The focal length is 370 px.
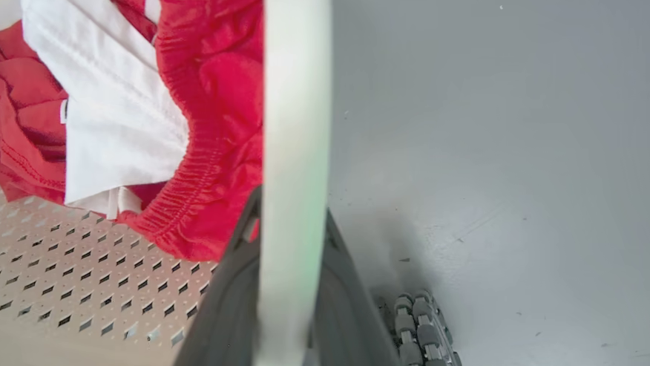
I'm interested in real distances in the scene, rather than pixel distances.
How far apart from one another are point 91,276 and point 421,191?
389 mm

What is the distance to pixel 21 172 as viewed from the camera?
17.9 cm

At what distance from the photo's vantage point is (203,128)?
0.502ft

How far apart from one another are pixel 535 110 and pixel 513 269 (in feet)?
0.67

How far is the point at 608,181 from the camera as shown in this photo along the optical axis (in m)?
0.45

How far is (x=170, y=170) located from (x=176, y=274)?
0.211 feet

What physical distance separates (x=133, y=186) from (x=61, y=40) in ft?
0.25

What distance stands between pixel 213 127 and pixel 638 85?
470 millimetres

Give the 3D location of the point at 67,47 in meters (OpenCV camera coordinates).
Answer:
(-0.119, -0.063, 0.152)

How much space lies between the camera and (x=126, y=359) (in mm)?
151

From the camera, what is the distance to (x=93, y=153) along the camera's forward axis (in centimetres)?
16.0

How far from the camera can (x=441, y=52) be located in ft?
1.40

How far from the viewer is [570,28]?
40.6 centimetres

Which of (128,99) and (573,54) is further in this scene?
(573,54)

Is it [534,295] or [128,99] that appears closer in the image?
[128,99]

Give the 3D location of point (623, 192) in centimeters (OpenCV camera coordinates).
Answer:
(34.3, 1.1, 45.7)

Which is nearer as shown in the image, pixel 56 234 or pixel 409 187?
pixel 56 234

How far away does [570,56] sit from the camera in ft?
1.36

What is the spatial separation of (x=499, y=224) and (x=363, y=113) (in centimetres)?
22.0

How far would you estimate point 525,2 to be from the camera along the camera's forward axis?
40.2 cm

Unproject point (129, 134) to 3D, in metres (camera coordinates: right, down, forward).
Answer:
(-0.093, -0.023, 0.163)
